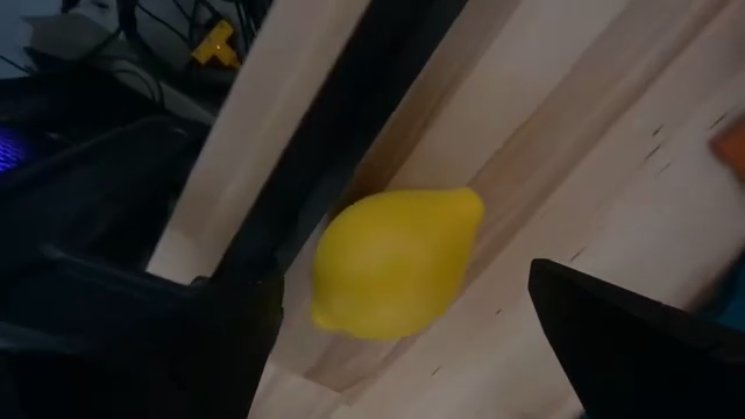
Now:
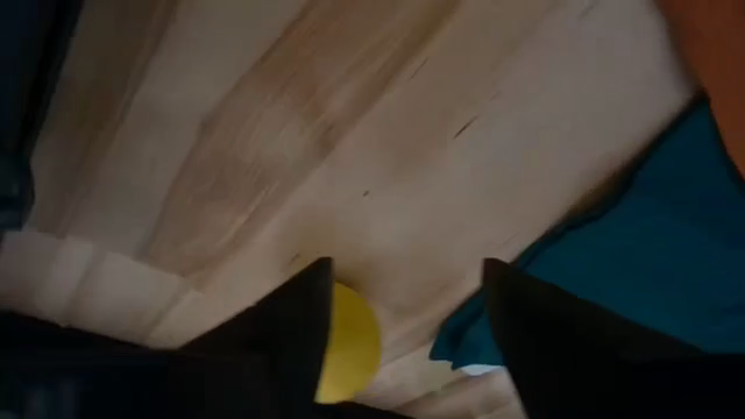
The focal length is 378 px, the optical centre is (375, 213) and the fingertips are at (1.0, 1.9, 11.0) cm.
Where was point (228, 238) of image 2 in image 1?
[382, 356]
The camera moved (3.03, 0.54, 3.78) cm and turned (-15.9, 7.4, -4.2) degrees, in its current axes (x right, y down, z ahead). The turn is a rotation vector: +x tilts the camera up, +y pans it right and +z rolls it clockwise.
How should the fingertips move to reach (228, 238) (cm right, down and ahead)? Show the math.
In image 1: (382, 356)
Lens distortion: small
Corrected for the turn = (382, 356) rotated by (15.9, -7.4, 4.2) degrees = (328, 244)
Shift in x = 328 - 228 = 100 px
Pixels from centre = 328 - 375 = -47 px
Depth = (focal length * move right - pixels from centre * move ahead) / shift = (378 * 3.03 - (-47) * 3.78) / 100 = (1145.34 - (-177.66)) / 100 = 1323 / 100 = 13.2 cm
Right of the camera = (x - centre x) * depth / focal length = (228 - 375) * 13.2 / 378 = -5.1 cm
Down from the camera = (y - centre y) * depth / focal length = (238 - 213) * 13.2 / 378 = 0.9 cm
Offset = (right, down, depth) - fingertips = (-5.1, 0.9, 13.2) - (1.0, 1.9, 11.0) = (-6.1, -1.0, 2.2) cm
Is that point where the fingertips would close? no
